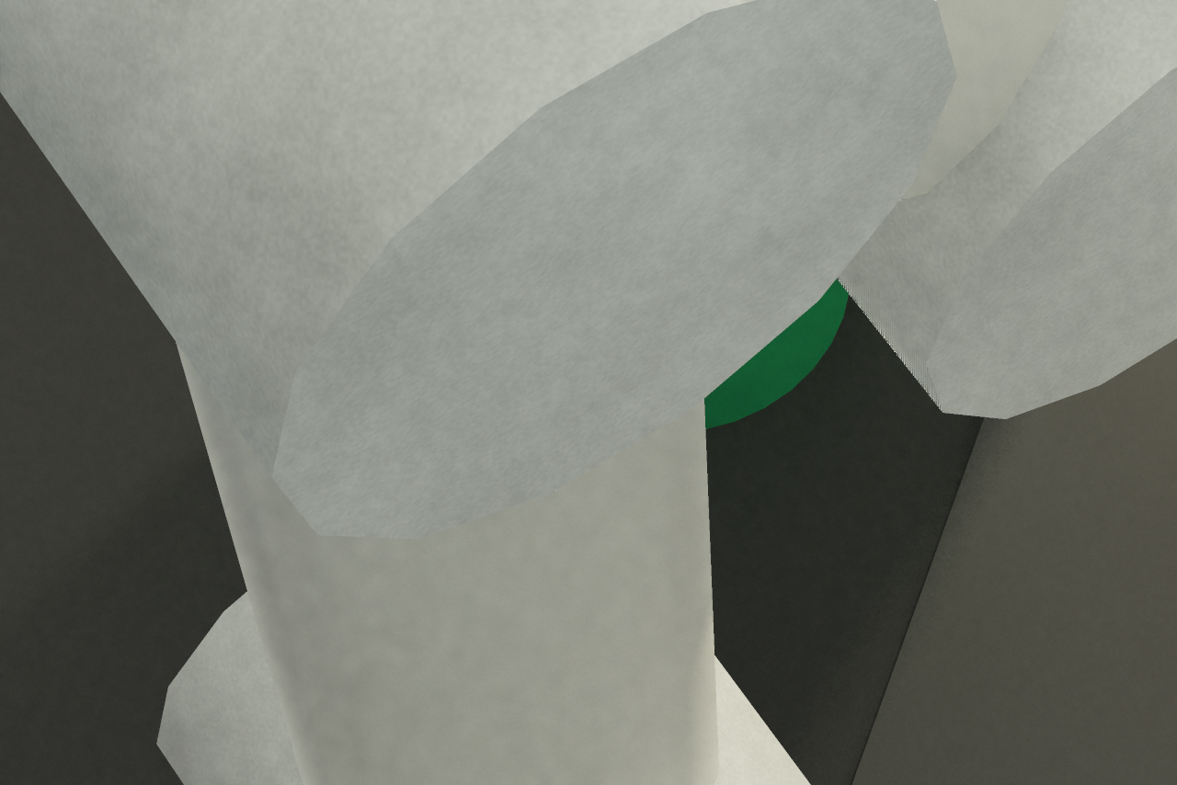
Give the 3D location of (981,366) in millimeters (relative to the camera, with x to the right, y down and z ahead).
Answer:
(55, -4, 595)

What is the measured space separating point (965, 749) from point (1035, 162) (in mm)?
312

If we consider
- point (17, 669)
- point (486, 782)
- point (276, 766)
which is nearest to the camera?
point (486, 782)

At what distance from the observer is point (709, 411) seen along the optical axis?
34.64 inches

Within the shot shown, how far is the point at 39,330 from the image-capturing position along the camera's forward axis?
89.7 centimetres

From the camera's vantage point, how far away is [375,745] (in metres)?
0.625

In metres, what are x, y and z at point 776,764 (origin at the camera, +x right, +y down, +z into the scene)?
(0.032, 0.063, 0.724)

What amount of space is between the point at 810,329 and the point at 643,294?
399 mm

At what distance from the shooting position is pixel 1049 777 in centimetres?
84.8

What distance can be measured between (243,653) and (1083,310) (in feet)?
0.607

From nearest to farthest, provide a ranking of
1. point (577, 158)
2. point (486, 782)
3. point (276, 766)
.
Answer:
point (577, 158) < point (486, 782) < point (276, 766)

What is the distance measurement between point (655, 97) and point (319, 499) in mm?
62

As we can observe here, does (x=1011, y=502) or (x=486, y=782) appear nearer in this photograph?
(x=486, y=782)

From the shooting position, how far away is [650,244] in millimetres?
468

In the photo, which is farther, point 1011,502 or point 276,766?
point 1011,502

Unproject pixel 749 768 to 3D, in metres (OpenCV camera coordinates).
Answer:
(0.027, 0.063, 0.715)

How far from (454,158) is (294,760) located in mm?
302

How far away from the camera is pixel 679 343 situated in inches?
19.44

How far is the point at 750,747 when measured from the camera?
2.367 ft

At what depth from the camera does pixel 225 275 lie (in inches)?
17.61

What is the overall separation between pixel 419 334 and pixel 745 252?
4.9 cm

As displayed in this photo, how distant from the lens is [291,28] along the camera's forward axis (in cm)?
44.0
